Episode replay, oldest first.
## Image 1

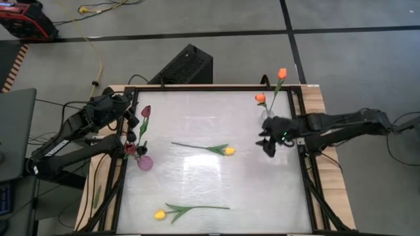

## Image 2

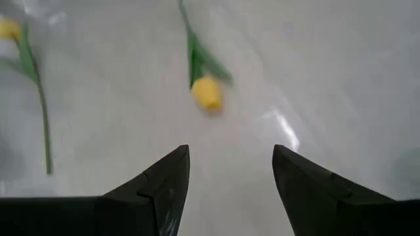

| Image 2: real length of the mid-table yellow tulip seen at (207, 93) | 50 millimetres |
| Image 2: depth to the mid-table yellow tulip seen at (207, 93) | 270 millimetres |
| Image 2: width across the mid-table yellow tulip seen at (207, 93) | 36 millimetres |
